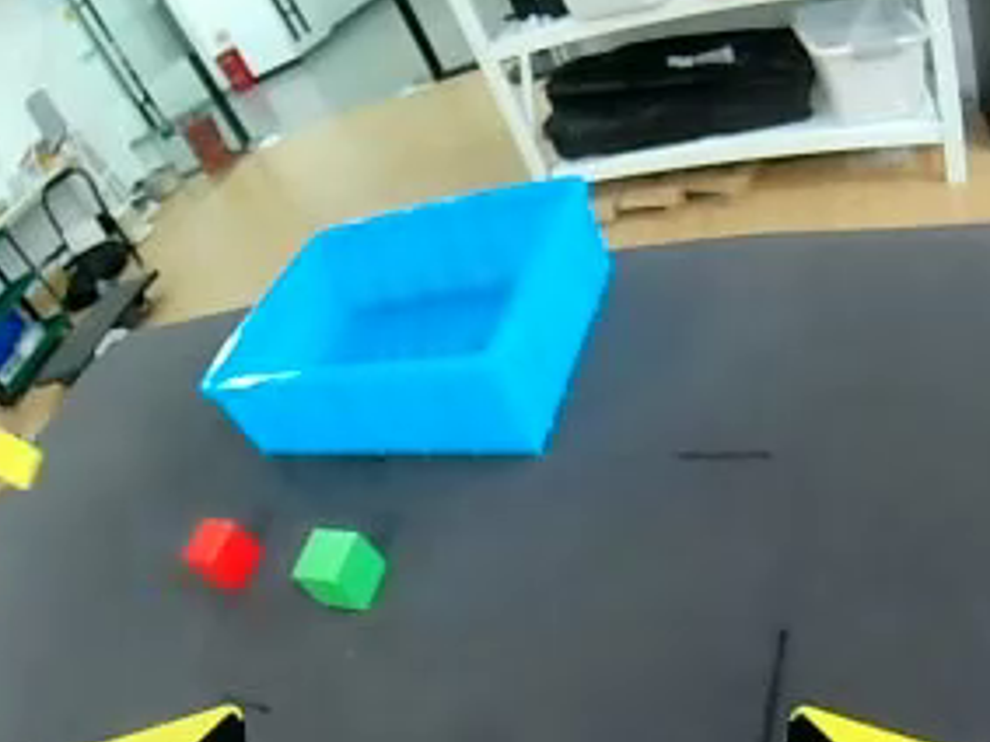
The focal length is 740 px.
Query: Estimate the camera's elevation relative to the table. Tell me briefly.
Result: It's 0.267 metres up.
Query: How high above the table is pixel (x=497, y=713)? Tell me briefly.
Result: Its height is 0.000 metres.
